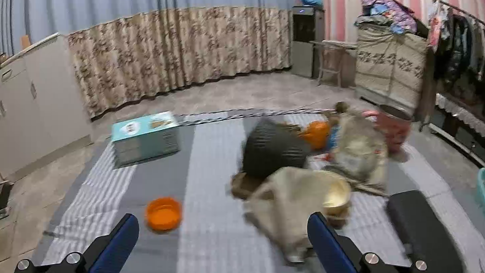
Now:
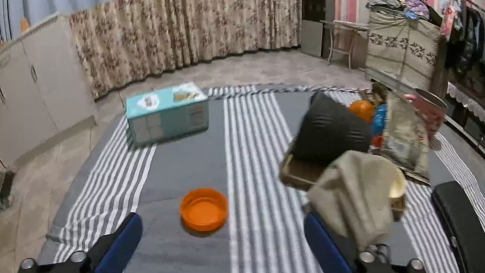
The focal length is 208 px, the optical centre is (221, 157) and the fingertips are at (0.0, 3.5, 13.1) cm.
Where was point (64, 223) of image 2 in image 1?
[58, 222]
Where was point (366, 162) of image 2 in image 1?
[298, 176]
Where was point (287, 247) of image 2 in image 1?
[226, 245]
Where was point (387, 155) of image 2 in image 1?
[336, 170]
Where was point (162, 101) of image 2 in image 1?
[141, 128]
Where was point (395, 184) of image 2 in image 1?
[334, 196]
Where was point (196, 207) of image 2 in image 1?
[158, 212]
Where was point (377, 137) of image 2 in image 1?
[329, 153]
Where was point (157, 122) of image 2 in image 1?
[136, 145]
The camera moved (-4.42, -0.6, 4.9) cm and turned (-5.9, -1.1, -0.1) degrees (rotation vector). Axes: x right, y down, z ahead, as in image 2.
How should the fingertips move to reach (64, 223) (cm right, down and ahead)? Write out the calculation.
Same point in image 1: (58, 222)
Lens distortion: too large to triangulate
Estimated depth ≈ 16.8 cm
Right of the camera ≈ -17.1 cm
Down from the camera ≈ 7.1 cm
From the fingertips = (right, down, depth) - fingertips = (-17.1, 7.1, 16.8) - (0.0, 3.5, 13.1) = (-17.1, 3.6, 3.7) cm
If I closed now, would that point be between the fingertips? no
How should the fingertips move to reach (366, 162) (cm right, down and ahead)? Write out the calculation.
Same point in image 1: (298, 176)
Lens distortion: too large to triangulate
Estimated depth ≈ 14.9 cm
Right of the camera ≈ 12.6 cm
Down from the camera ≈ 0.4 cm
From the fingertips = (right, down, depth) - fingertips = (12.6, 0.4, 14.9) - (0.0, 3.5, 13.1) = (12.6, -3.1, 1.8) cm
If I closed now, would that point be between the fingertips? no
